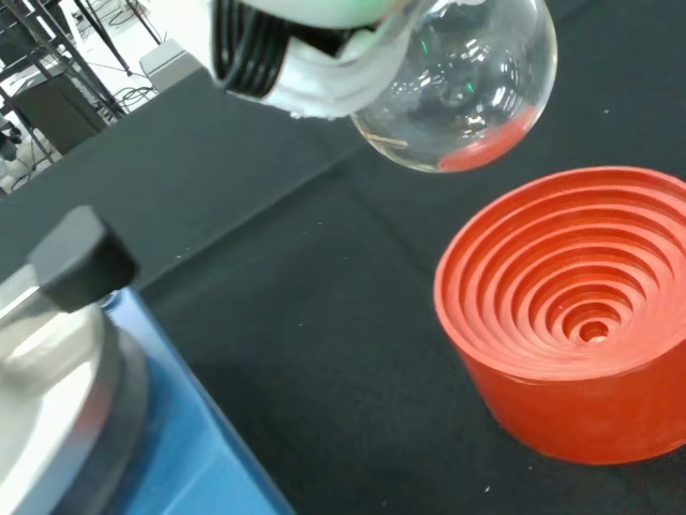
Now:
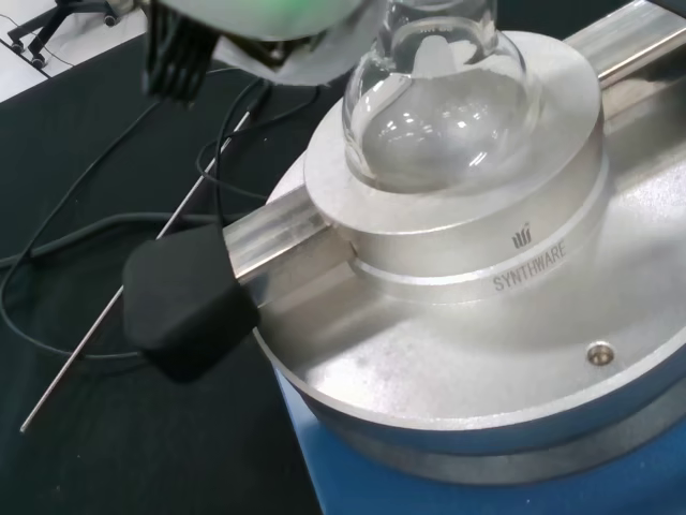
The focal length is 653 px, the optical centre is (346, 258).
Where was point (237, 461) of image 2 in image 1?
out of view
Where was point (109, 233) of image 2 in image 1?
out of view
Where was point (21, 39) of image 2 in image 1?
out of view
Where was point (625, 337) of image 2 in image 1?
out of view
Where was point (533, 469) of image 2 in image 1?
out of view
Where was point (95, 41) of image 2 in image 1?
out of view
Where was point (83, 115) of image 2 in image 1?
out of view
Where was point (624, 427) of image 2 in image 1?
out of view
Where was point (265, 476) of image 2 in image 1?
out of view
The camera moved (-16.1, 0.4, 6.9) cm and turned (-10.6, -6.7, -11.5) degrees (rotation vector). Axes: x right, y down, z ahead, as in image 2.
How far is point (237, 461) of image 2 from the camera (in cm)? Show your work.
Same point in image 1: out of view, so can't triangulate
Depth by eye ~ 27.1 cm
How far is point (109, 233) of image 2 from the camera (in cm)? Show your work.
Same point in image 1: out of view, so can't triangulate
Depth by eye ~ 41.9 cm
